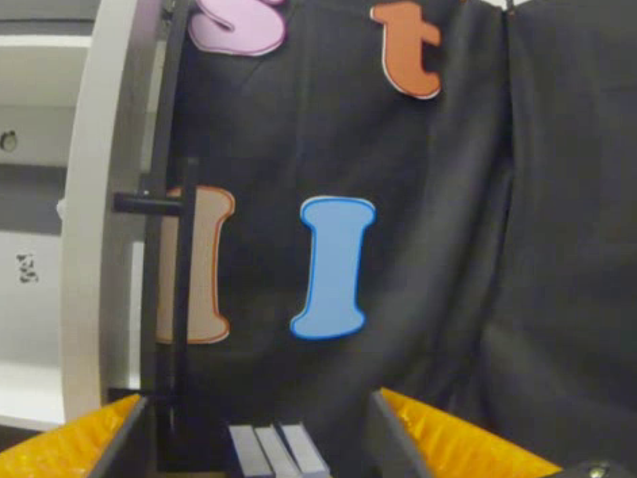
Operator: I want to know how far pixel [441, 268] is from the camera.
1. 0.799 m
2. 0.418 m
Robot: 1.
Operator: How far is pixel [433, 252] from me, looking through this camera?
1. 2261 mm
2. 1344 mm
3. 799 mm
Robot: 3.
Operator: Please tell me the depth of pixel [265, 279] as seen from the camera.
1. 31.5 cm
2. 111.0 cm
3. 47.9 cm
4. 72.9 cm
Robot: 4.
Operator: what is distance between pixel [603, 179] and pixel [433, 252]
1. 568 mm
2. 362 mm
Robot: 2.
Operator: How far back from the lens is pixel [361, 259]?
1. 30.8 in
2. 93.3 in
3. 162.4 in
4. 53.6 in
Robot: 1.
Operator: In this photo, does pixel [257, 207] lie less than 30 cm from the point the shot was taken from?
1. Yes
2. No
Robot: 2.
